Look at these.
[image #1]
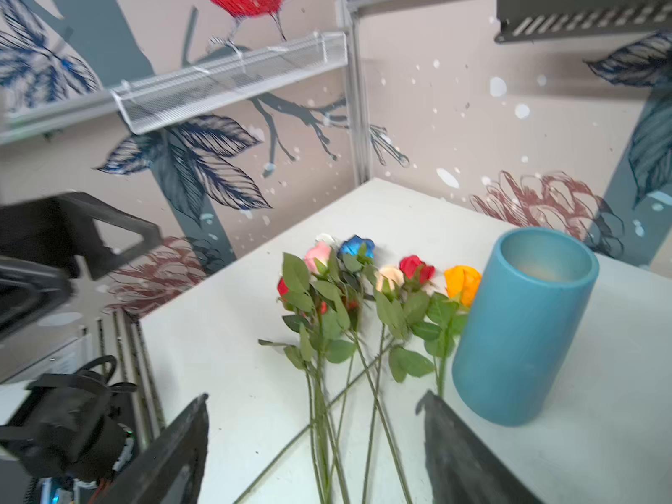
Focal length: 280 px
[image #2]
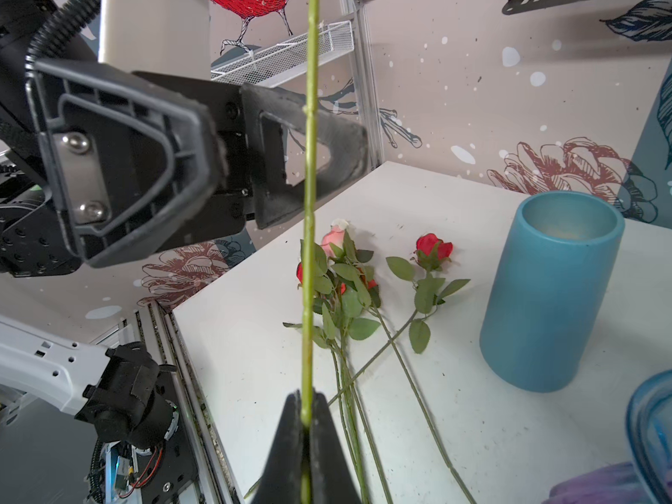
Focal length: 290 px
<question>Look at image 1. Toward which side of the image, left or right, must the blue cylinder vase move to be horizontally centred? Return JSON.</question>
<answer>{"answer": "left"}</answer>
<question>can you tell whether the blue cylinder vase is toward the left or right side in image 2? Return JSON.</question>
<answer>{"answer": "right"}</answer>
